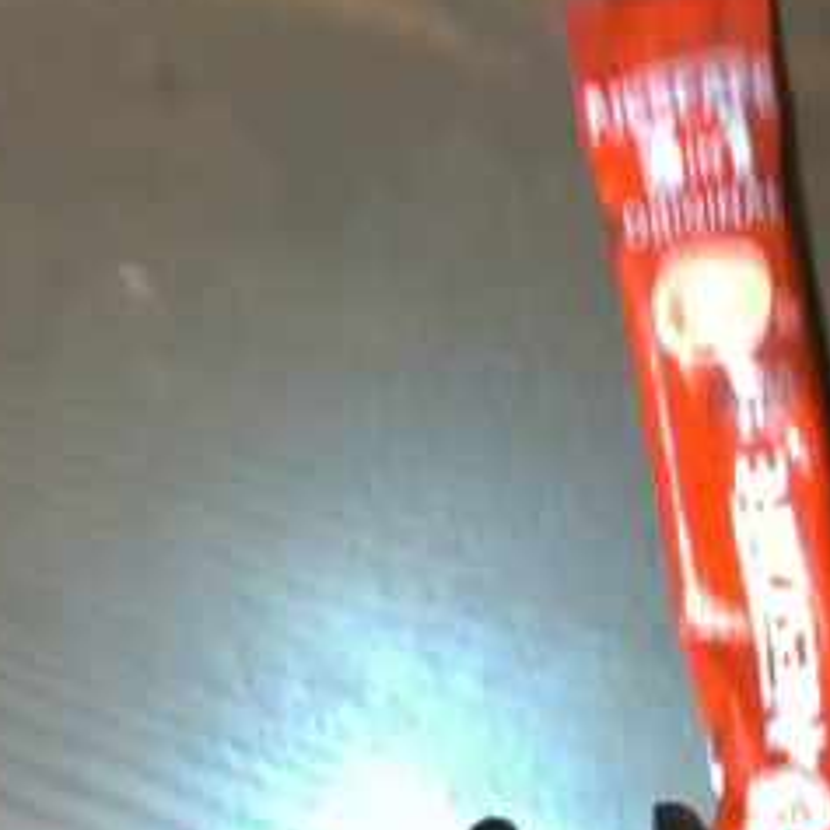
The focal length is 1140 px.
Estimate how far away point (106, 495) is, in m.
0.213
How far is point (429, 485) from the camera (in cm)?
20.2
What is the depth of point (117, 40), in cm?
20.2
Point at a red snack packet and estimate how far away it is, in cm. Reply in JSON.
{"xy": [674, 40], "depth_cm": 18.4}
